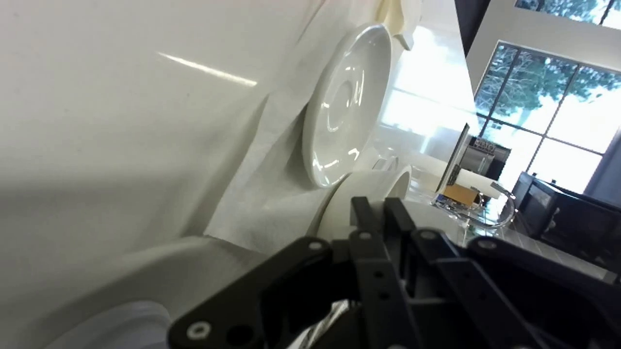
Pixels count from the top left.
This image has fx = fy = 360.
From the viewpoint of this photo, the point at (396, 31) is 29.4 centimetres away.
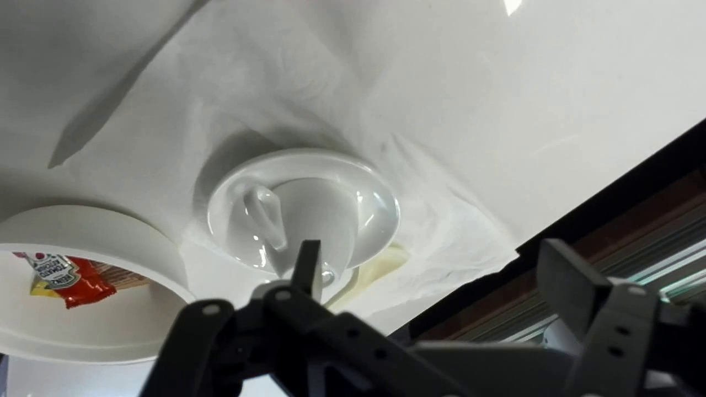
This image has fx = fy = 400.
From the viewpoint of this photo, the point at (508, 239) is 31.4 centimetres away.
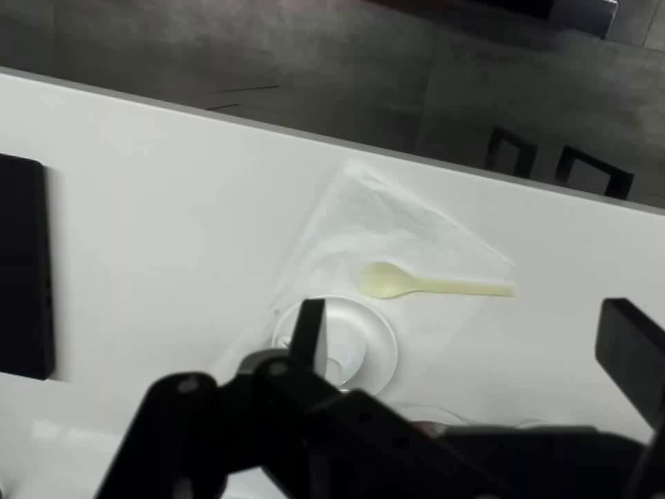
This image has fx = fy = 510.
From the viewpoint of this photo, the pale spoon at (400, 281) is 46.5 centimetres away.
